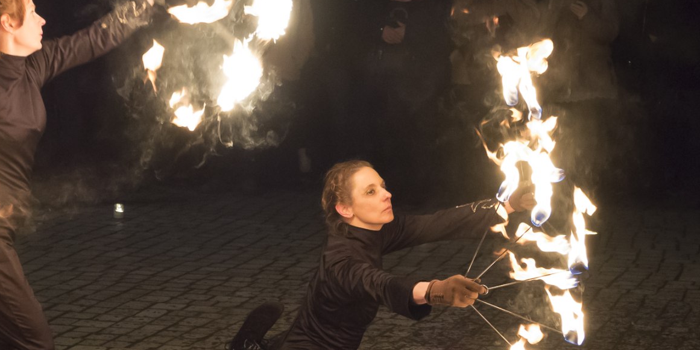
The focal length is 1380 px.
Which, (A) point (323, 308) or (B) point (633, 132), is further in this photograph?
(B) point (633, 132)

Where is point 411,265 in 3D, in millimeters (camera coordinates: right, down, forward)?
(380, 559, 8511)

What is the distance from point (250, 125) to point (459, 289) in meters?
7.85

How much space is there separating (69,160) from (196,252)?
10.6 ft

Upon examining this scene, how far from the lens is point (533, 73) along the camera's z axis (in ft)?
32.4

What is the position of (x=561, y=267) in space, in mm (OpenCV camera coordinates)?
(1227, 538, 7982)

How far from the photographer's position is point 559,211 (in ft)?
31.8

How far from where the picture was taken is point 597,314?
7.21 m

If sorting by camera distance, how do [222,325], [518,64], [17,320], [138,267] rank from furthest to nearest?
[138,267] > [222,325] > [518,64] > [17,320]

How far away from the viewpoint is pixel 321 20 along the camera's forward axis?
10885 mm

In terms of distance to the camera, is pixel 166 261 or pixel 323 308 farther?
pixel 166 261

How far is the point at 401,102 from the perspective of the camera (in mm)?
10731

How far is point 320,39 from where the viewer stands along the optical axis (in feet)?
35.9

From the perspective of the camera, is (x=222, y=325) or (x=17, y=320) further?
(x=222, y=325)

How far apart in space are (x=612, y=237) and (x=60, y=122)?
4.82 metres

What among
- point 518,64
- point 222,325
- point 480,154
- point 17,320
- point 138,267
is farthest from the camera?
point 480,154

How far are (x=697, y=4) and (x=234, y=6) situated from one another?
11.5 ft

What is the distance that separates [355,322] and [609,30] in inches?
217

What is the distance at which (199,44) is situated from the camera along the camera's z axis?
11097 millimetres

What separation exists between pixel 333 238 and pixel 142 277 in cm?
321

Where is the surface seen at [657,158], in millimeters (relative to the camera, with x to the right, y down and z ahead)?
(2478, -136, 11072)

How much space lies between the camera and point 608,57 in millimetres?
10302

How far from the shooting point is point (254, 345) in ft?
19.2
